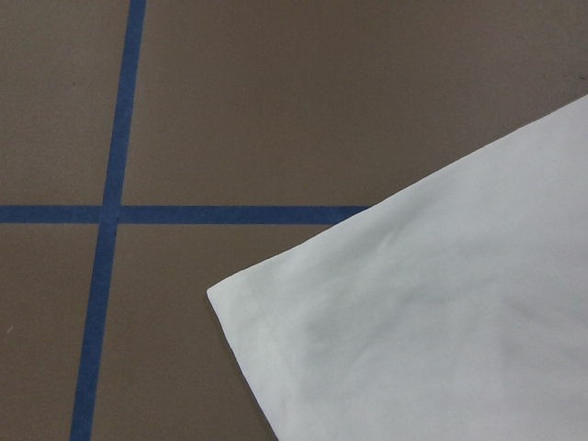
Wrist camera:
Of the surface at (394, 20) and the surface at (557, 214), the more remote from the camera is the surface at (394, 20).
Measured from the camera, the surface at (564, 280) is 21 centimetres away.
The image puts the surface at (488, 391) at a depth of 19 centimetres.
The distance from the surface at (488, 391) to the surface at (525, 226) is 8 centimetres.
